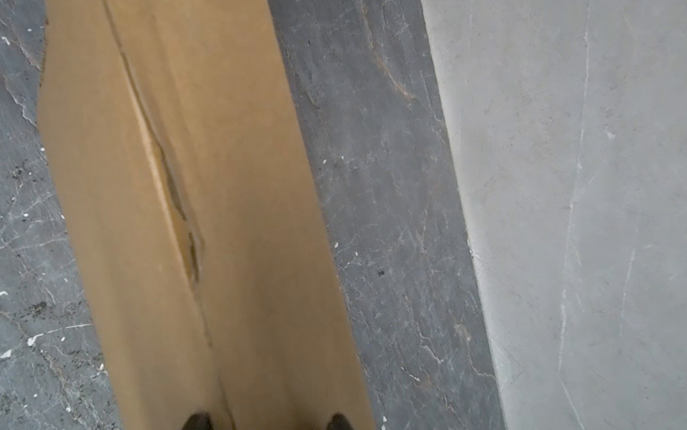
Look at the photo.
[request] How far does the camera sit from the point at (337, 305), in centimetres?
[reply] 10.6 cm
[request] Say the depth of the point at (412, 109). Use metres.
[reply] 0.445 m
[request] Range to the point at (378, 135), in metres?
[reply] 0.398 m
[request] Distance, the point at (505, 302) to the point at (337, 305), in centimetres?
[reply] 46.9 cm
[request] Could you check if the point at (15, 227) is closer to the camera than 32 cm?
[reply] yes
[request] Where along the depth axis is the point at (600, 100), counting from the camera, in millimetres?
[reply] 427 mm
